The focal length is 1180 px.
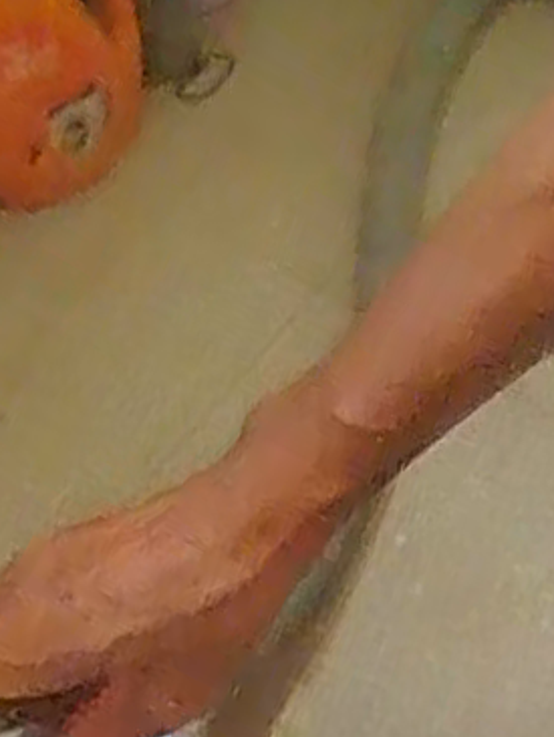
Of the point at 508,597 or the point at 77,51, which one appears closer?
the point at 508,597

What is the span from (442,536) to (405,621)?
0.046m

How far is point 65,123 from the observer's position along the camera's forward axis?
722 millimetres

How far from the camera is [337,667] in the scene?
1.830 ft

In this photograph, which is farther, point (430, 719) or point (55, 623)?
point (430, 719)

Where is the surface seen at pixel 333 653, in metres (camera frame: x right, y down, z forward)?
(0.027, 0.132, 0.561)

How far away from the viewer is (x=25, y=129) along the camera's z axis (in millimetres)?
712

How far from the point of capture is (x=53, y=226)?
2.481ft

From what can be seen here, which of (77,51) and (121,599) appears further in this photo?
(77,51)

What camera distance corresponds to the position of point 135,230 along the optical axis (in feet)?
2.576

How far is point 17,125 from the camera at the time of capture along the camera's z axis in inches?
27.91

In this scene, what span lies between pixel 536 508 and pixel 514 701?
98 mm

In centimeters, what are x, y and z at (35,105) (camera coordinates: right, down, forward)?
(-14.5, -15.8, 70.6)

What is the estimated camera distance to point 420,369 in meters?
0.330

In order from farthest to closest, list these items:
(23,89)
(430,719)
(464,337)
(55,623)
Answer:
(23,89)
(430,719)
(55,623)
(464,337)

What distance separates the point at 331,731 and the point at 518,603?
109 mm

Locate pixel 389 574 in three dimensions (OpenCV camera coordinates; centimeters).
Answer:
(5.5, 10.0, 58.2)

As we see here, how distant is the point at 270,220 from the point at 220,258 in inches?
2.40

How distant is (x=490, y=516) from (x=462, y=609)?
0.167ft

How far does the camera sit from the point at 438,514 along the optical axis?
0.595 meters

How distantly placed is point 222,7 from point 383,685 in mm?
529

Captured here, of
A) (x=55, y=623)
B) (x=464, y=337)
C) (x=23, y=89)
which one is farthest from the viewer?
(x=23, y=89)

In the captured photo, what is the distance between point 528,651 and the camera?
22.14 inches
